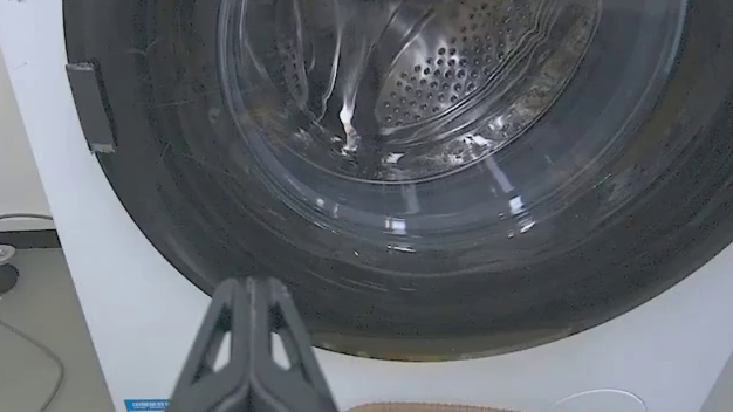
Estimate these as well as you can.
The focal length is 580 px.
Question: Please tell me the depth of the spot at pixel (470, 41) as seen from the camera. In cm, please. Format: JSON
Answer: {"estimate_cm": 46.1}

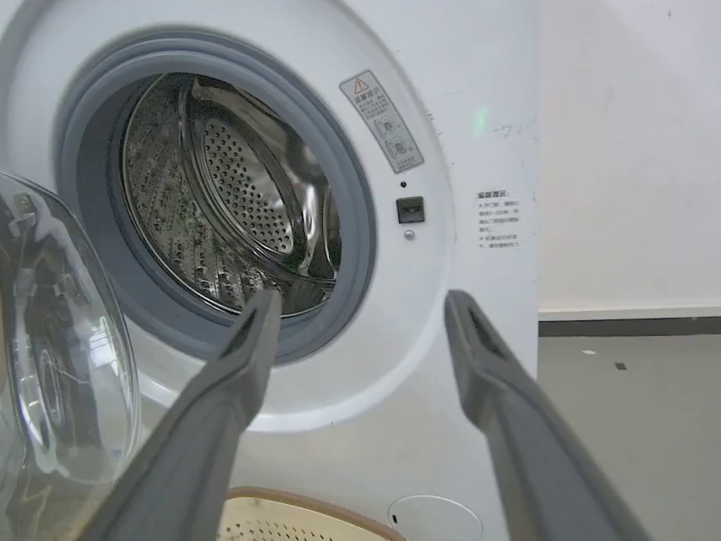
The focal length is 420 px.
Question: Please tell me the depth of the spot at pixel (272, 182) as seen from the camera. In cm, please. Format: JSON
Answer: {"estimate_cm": 76.0}

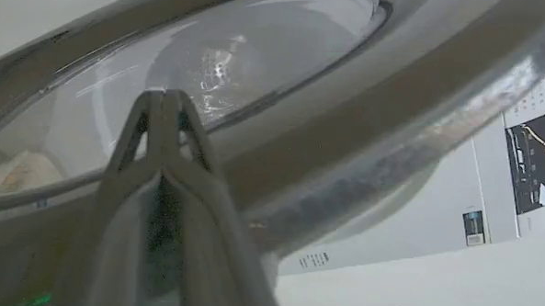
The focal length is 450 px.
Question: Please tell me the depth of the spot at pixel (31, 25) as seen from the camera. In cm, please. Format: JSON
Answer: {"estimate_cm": 54.5}

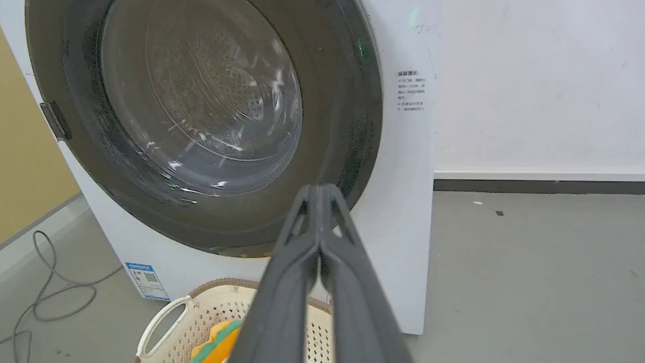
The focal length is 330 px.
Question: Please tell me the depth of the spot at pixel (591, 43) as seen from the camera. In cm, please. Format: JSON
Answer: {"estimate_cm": 71.8}

